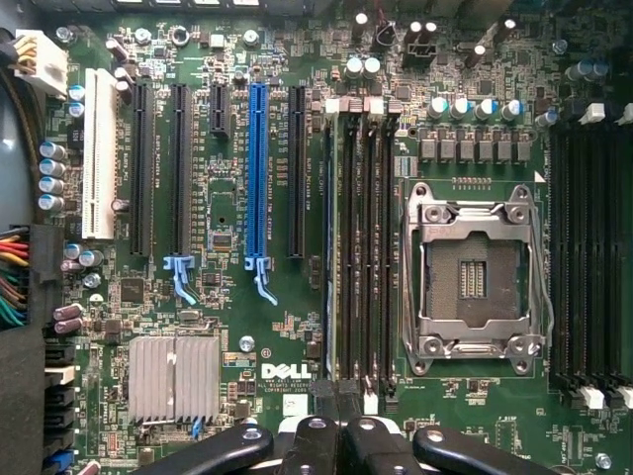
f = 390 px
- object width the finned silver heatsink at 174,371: 2 inches.
